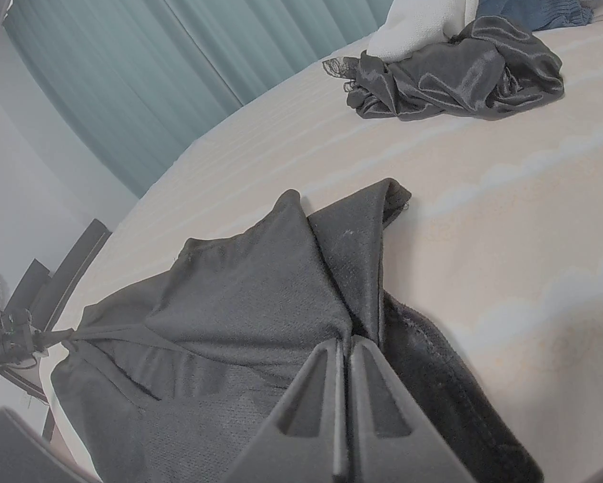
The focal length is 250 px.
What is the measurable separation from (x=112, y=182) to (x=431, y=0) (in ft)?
9.188

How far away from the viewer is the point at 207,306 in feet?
0.540

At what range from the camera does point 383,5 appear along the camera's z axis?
935 mm

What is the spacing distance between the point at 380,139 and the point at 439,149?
0.068 m

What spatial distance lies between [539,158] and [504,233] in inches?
2.42

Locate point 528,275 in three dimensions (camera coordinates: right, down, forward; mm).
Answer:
(94, 17, 77)

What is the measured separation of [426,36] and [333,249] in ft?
0.852

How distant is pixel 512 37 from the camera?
0.383 feet

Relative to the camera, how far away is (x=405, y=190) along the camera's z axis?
0.457ft

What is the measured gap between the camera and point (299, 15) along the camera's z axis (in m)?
1.049

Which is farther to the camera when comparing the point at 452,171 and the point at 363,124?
the point at 363,124

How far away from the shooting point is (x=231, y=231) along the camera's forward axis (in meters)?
0.262

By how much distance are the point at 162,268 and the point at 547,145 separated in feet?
1.379

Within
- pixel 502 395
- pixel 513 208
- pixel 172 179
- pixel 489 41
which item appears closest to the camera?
pixel 502 395

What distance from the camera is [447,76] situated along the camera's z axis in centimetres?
15.5

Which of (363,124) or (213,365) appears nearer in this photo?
(213,365)

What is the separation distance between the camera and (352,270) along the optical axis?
116mm

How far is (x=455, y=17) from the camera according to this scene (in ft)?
0.558

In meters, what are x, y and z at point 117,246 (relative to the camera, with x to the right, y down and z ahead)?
(-0.588, 0.030, 0.706)

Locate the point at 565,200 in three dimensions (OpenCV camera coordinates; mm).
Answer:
(129, -17, 78)

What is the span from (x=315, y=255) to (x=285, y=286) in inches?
0.90

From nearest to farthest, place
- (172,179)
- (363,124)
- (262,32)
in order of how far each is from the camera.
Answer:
(363,124) → (172,179) → (262,32)

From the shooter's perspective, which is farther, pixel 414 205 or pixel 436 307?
pixel 414 205
